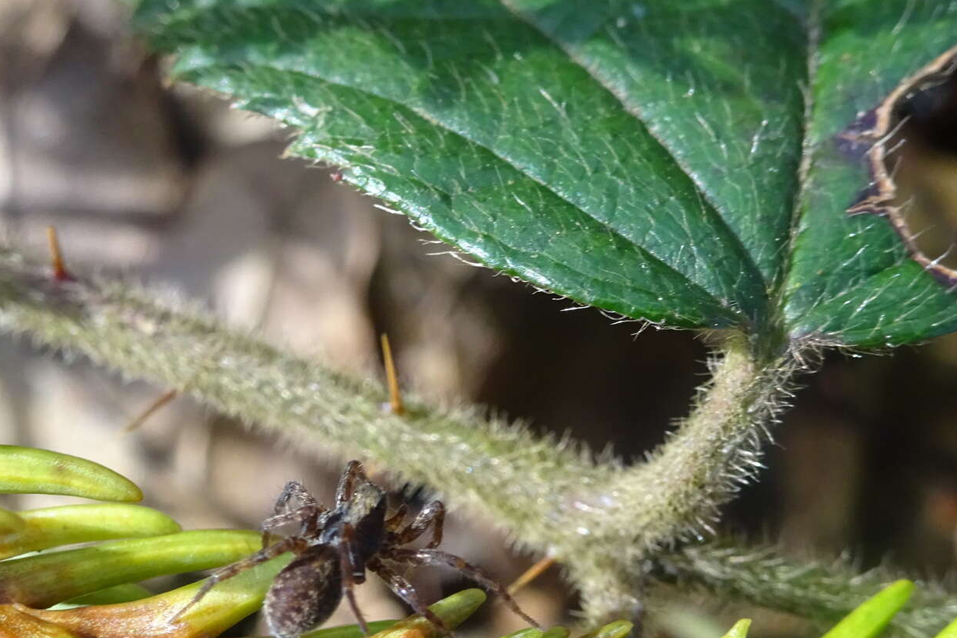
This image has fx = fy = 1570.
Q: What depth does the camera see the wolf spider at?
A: 5.5 centimetres.
